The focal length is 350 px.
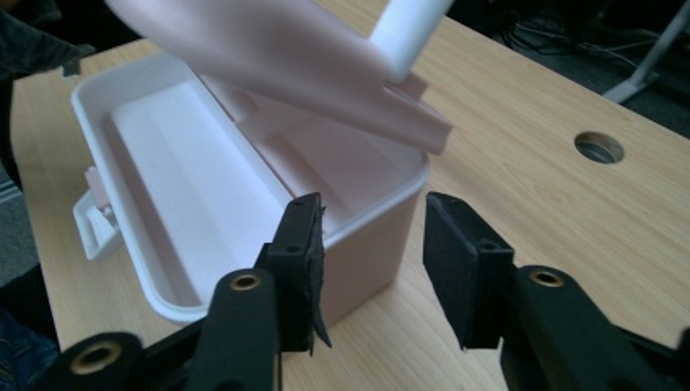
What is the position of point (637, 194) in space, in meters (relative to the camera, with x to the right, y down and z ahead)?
(0.283, -0.002, 0.338)

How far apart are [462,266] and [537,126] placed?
38.7 cm

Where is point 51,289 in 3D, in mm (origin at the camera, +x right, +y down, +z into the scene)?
(-247, 78, 296)

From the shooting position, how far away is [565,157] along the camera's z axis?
36.9 cm

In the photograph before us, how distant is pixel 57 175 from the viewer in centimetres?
37.4

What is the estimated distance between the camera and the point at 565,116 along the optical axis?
1.338ft

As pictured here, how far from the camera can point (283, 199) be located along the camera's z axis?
206 mm

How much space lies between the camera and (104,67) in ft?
1.618

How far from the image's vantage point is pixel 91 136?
0.213m

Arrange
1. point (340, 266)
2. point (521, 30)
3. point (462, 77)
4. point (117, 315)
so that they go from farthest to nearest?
point (521, 30) > point (462, 77) > point (117, 315) > point (340, 266)

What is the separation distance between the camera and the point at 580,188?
344mm

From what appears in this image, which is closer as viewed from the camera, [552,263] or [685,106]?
[552,263]

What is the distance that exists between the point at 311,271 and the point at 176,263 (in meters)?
0.141

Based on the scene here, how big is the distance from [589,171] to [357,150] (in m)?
0.270

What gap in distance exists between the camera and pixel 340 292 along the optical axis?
0.757 ft

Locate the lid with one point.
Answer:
[277, 56]

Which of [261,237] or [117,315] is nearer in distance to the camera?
[261,237]

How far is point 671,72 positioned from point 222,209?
2028mm
